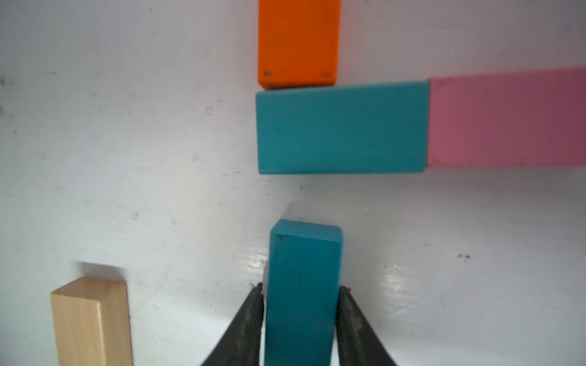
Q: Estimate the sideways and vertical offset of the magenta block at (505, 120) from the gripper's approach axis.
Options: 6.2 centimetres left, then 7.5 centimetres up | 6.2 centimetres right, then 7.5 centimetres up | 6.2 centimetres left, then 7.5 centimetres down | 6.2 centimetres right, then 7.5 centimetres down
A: 6.2 centimetres right, then 7.5 centimetres up
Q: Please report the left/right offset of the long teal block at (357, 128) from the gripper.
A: 1.7 centimetres right
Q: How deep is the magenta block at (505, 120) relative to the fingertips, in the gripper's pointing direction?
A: 0.5 centimetres
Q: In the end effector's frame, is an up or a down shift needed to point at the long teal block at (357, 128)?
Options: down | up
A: up
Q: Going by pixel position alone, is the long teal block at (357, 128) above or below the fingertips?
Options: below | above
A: above
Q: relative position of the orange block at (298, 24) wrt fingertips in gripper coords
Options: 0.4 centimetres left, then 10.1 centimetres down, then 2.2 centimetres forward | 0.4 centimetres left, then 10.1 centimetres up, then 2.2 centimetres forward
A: 0.4 centimetres left, then 10.1 centimetres up, then 2.2 centimetres forward
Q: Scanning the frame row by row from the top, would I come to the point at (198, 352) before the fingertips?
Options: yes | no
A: no
